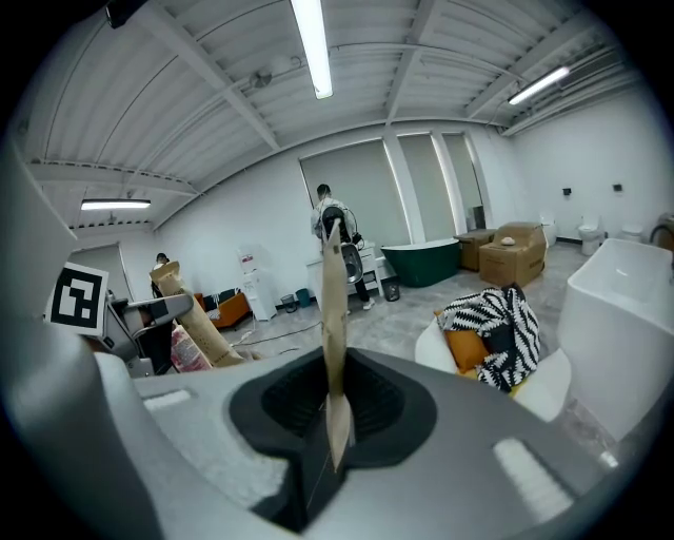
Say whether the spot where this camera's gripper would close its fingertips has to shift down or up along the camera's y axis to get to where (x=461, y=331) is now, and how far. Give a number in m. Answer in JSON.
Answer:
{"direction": "down", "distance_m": 0.294}

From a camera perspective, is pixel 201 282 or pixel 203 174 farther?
pixel 201 282

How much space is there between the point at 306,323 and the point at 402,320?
51.31 inches

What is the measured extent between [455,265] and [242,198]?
13.003 feet

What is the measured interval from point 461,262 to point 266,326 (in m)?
3.401

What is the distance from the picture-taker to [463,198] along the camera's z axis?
255.8 centimetres

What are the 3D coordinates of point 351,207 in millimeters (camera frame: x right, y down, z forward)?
(246, -1109, 2741)

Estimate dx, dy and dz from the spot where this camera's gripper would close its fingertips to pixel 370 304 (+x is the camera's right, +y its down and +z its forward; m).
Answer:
(0.460, 0.438, 2.045)

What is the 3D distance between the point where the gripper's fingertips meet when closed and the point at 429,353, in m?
0.918

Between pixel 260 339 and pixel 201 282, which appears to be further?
pixel 201 282

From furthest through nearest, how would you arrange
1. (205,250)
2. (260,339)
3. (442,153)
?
(205,250), (442,153), (260,339)

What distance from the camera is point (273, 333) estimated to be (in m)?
2.099

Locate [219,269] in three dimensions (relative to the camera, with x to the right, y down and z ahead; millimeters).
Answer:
(-2500, 11, 2919)

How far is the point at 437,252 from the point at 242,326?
11.420 ft

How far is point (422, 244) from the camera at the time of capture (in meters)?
2.481

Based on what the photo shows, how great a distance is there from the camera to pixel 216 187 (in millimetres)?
2596

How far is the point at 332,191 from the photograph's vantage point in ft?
8.848

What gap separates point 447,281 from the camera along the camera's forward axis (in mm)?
2155

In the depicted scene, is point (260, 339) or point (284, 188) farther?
point (284, 188)

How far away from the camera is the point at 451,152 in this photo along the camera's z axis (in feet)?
7.768

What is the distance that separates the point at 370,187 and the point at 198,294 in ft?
14.013

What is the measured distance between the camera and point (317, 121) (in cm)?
204.4

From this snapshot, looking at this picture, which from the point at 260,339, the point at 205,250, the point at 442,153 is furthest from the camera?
the point at 205,250

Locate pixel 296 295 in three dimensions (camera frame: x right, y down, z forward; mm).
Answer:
(-738, 484, 2781)

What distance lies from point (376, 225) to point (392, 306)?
151.2cm

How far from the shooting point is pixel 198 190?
2421 millimetres

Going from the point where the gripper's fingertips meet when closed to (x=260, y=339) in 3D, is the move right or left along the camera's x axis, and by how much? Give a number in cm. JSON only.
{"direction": "left", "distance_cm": 108.4}
